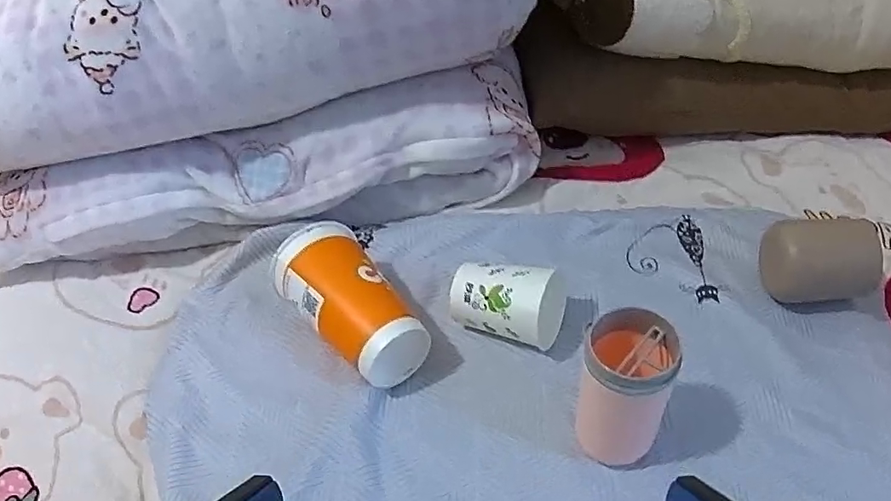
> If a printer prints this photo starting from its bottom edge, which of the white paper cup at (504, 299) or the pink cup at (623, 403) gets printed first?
the pink cup
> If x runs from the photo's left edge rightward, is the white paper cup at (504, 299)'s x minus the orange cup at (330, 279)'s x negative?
no
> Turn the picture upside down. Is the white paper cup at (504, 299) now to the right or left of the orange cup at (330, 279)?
left
